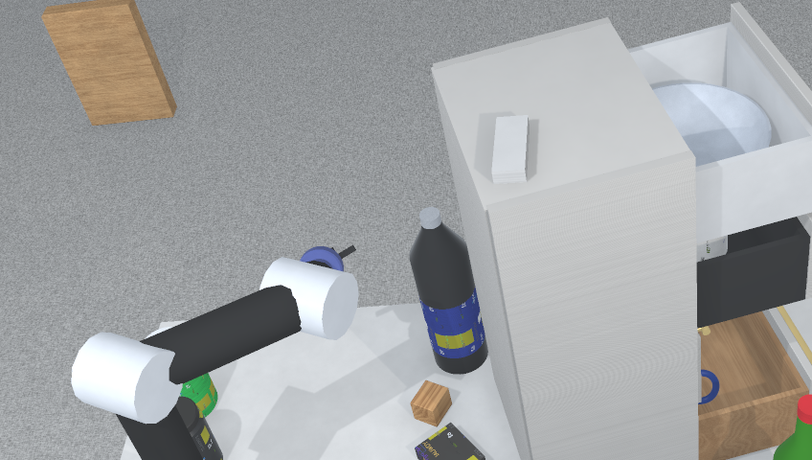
In this image, the depth of the block at (510, 149) is roughly 1.2 meters.
Seen from the camera, the bottle at (448, 295) lies at a depth of 1.7 meters.
The estimated depth of the spot at pixel (137, 365) from the camera is 1.3 meters.
The spot at pixel (725, 406) appears at a camera distance of 1.7 meters.
Of the spot at pixel (507, 438) and the spot at pixel (261, 0), the shallower in depth is the spot at pixel (507, 438).
In this photo, of the spot at pixel (569, 447) and the spot at pixel (318, 390), the one closer to the camera is the spot at pixel (569, 447).
The direct distance between the block at (510, 149) and the bottle at (448, 295) works out to 0.5 meters.
From the viewpoint of this photo, the spot at pixel (625, 274) is 1.3 meters away.
